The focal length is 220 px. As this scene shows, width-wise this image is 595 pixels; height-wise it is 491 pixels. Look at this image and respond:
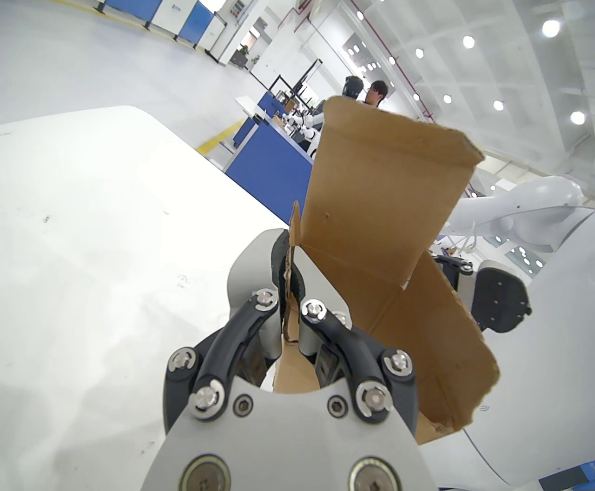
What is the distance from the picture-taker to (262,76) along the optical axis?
5.773 m

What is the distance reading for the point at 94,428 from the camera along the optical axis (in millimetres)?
164

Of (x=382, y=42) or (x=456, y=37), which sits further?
(x=382, y=42)

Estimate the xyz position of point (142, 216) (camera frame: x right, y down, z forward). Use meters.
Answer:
(-0.225, -0.052, 0.332)

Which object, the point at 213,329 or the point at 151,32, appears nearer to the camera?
the point at 213,329

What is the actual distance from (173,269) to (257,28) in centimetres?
747.5

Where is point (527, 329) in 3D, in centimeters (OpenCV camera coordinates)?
(34.4, 11.3, 29.5)

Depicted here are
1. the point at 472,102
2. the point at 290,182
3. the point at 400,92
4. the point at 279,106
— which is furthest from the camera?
the point at 400,92

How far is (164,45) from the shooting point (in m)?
3.508

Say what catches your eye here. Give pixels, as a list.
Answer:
- carton (372,209)

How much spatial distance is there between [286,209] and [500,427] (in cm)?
113.7

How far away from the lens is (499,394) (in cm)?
28.6

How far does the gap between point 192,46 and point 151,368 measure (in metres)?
6.643

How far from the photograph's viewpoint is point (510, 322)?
0.167 meters

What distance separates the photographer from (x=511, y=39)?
2.872m

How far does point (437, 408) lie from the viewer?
13.8 centimetres

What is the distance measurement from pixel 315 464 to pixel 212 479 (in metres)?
0.023

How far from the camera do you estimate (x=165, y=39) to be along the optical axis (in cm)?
378.4
